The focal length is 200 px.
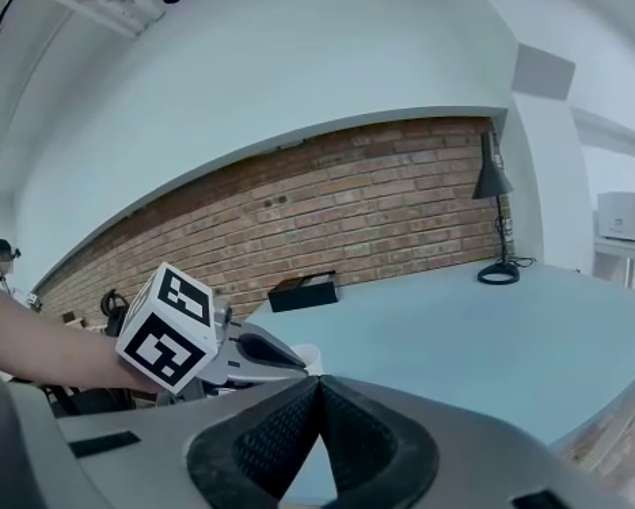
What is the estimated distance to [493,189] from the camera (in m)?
0.49

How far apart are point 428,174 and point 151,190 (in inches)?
50.88

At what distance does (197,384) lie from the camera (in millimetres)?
144

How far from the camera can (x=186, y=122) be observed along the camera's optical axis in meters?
0.77

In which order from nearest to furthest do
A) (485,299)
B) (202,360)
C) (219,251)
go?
(202,360) → (485,299) → (219,251)

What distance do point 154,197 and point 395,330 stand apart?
1.25 meters

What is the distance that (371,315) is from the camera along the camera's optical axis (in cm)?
54.4

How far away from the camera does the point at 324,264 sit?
0.90 metres

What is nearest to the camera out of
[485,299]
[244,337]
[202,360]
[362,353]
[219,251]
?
[202,360]

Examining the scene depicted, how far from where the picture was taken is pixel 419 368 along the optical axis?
11.50 inches

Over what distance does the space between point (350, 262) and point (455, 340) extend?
576mm

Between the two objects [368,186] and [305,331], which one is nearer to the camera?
[305,331]

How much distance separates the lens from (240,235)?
93.9 centimetres

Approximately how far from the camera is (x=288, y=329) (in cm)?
57.4

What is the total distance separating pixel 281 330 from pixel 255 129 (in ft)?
2.47

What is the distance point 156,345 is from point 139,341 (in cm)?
1.5

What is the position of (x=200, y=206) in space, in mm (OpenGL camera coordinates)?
(-592, 248, -948)

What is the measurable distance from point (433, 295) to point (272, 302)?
55.6 cm

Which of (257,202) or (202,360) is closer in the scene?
(202,360)

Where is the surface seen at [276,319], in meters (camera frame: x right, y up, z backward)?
(-0.144, -0.224, -0.672)

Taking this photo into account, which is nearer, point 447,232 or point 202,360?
point 202,360

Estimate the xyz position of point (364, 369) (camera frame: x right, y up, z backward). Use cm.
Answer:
(8.5, -20.8, -32.9)

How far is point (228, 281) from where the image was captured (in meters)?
0.98
